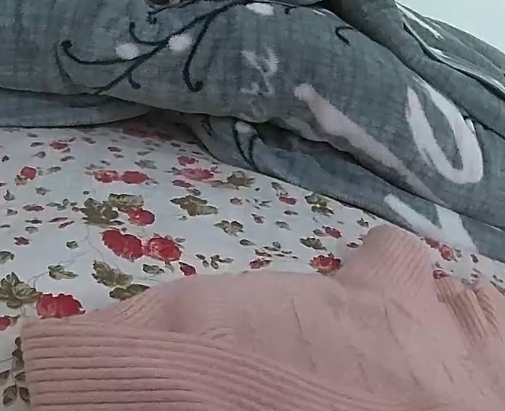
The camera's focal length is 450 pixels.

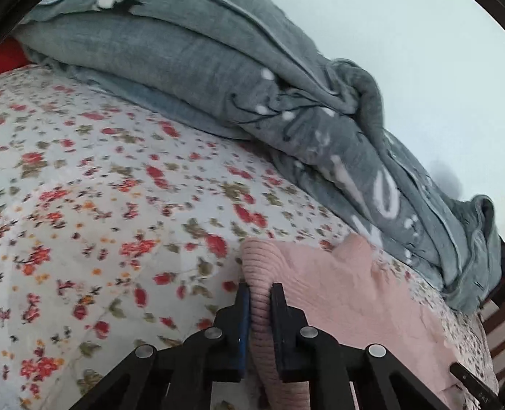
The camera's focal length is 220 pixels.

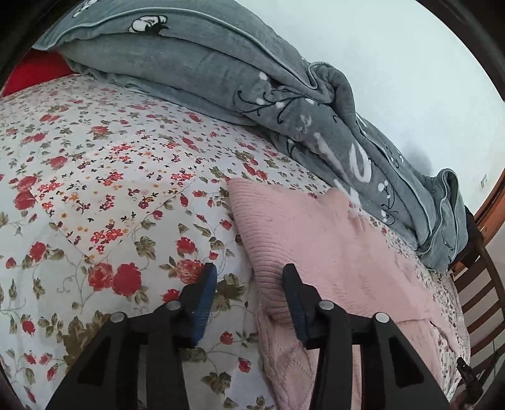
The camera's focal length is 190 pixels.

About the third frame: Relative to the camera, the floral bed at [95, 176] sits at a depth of 0.116 metres.
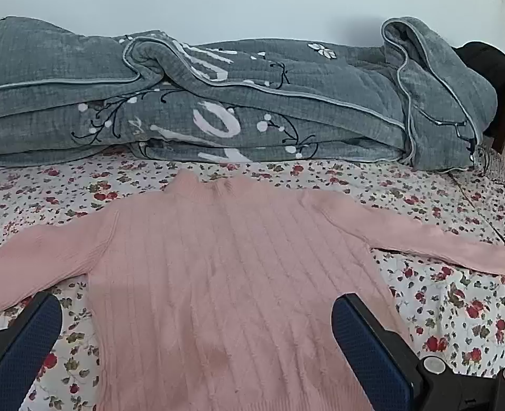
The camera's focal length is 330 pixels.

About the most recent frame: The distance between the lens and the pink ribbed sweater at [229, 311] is 0.331 metres.
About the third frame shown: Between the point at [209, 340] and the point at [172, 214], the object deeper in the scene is the point at [172, 214].
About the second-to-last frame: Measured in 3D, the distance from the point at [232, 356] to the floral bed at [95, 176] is 0.161 metres.
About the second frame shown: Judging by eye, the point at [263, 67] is 0.257 metres from the camera.
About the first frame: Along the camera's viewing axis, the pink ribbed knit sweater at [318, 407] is 0.135 metres out.
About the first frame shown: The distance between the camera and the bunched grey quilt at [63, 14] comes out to 0.266 metres.
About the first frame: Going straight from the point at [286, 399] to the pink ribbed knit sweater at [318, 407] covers 0.013 metres.
